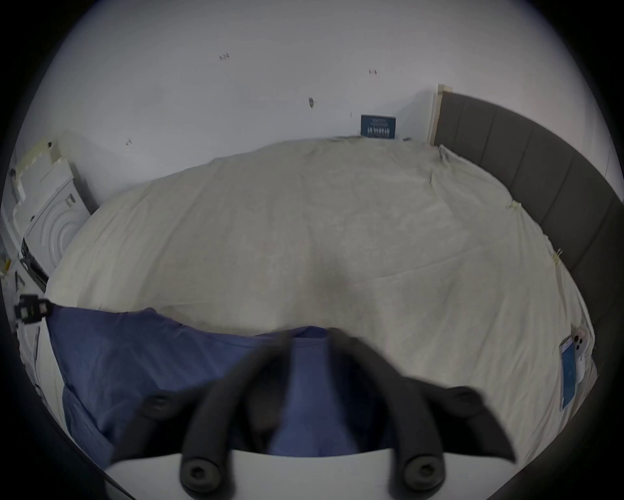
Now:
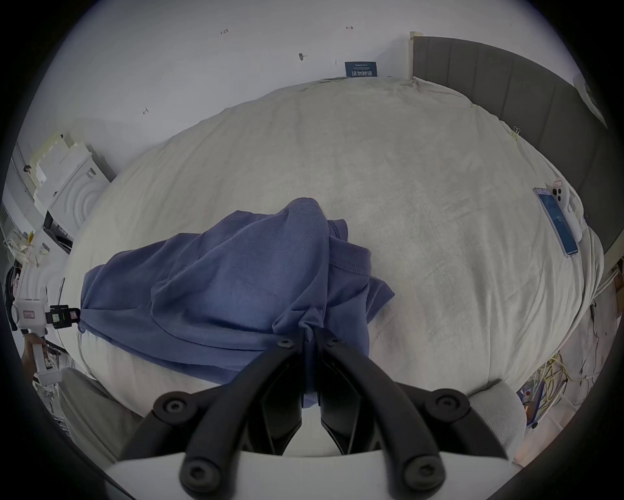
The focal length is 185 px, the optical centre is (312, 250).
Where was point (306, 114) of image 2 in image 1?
[320, 238]
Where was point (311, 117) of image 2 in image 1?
[328, 250]
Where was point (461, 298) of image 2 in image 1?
out of view
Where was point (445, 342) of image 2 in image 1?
out of view
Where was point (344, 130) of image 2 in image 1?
[384, 315]
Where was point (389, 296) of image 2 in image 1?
out of view
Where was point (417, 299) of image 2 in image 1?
out of view
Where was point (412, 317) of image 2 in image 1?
out of view
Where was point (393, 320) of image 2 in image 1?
out of view
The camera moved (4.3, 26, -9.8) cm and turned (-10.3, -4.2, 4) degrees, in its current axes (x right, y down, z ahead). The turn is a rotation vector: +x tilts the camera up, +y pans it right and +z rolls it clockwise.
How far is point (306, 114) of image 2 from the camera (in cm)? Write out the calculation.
Match in image 1: (320, 238)
Lens distortion: too large to triangulate
Depth ≈ 37.4 cm
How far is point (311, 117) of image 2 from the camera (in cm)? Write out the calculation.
Match in image 1: (328, 250)
Lens distortion: too large to triangulate
Depth ≈ 36.0 cm
